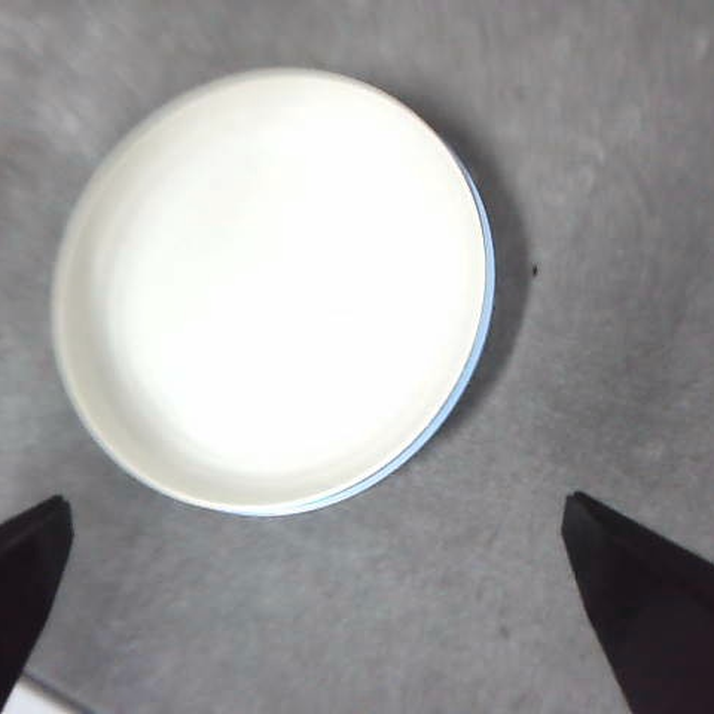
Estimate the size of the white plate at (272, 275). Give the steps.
Real size: about 20.7 cm
Opposite edges: (110, 454), (432, 132)
Apparent size = sqrt((432 - 110)^2 + (454 - 132)^2) = 455 px
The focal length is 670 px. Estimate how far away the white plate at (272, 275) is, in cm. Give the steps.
Depth = focal length * real size / apparent size = 670 * 20.7 / 455 = 30.5 cm
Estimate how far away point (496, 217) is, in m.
0.30
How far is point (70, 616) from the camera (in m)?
0.34
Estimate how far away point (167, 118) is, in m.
0.35
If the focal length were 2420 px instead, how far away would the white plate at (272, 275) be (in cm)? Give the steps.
Depth = focal length * real size / apparent size = 2420 * 20.7 / 455 = 110.1 cm
